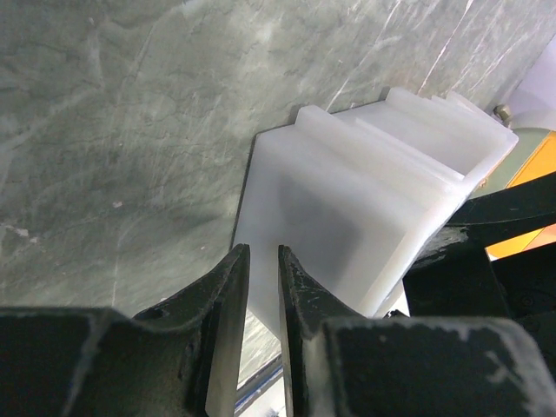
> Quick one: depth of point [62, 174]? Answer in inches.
3.6 in
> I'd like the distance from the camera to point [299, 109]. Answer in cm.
15.6 cm
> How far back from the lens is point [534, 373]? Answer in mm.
31 mm
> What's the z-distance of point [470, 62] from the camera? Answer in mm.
325 mm
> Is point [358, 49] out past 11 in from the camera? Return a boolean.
false
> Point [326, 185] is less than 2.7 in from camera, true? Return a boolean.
false
